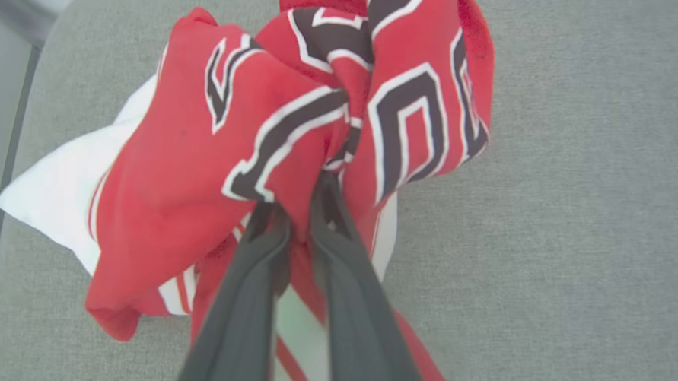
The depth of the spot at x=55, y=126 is 25 cm.
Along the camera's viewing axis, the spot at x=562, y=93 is 25 cm out.
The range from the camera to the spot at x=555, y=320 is 22 cm.
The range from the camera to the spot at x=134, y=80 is 26 cm.
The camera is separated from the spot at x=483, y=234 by 23 cm.
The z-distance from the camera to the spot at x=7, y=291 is 23 cm.
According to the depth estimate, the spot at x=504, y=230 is 23 cm from the camera.
